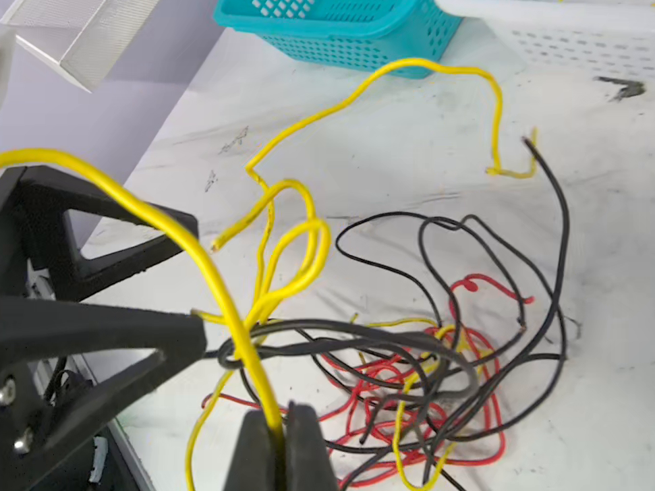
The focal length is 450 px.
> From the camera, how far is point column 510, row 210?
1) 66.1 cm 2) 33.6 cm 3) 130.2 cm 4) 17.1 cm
2)
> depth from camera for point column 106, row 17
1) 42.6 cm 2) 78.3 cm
1)
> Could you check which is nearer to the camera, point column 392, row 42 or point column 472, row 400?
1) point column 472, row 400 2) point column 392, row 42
1)
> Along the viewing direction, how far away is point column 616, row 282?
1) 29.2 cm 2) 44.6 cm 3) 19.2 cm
1)
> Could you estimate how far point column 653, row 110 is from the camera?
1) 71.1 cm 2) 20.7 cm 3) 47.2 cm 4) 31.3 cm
4)
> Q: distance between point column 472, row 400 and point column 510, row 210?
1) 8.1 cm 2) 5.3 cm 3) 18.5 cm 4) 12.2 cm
4)
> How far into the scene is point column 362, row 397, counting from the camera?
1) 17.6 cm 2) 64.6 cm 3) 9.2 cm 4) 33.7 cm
4)
